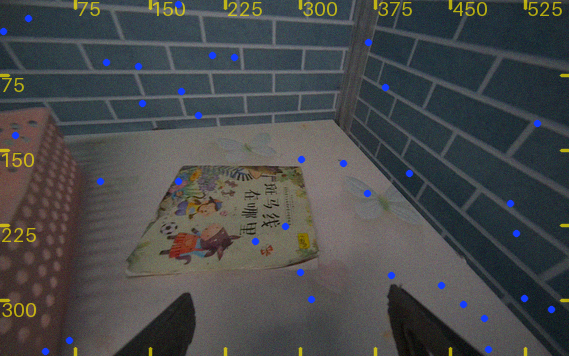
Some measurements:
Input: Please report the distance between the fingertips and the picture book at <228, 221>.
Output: ~159 mm
